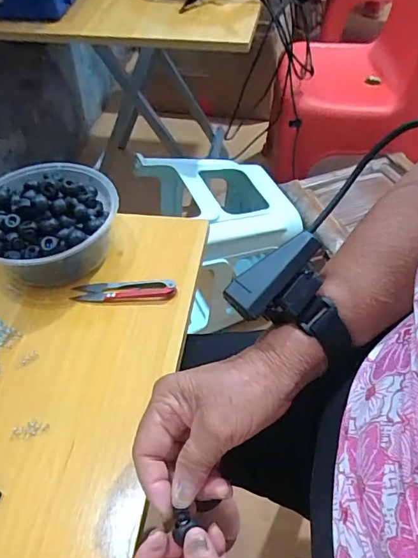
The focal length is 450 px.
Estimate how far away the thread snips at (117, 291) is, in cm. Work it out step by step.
Opposite edges: (72, 293), (176, 290)
True size ≈ 10.1 cm
Size in pixels = sqrt((176 - 72)^2 + (293 - 290)^2) = 104 px
Depth = focal length * true size / size in pixels = 450 * 10.1 / 104 = 43.7 cm
